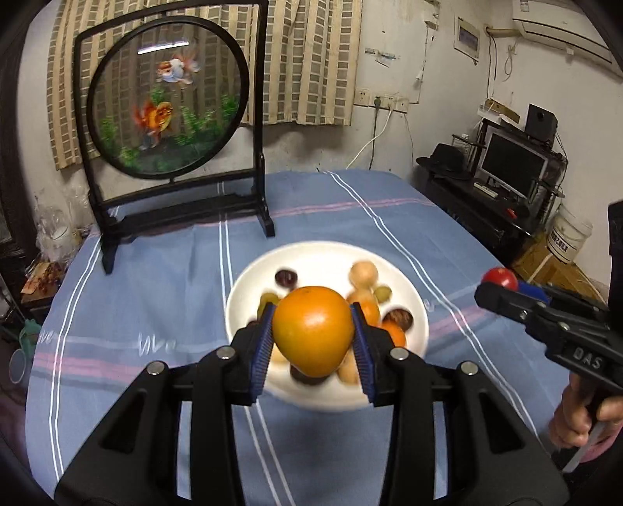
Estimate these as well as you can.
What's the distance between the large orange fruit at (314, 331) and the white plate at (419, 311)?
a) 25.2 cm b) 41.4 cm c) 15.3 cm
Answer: a
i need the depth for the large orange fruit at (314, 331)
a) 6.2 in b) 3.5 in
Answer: b
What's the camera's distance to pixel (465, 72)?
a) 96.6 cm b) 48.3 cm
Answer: a
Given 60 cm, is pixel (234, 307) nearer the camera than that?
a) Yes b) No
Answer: a
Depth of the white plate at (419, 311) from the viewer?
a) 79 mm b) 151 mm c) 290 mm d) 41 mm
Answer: c
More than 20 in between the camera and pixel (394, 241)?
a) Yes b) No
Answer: b
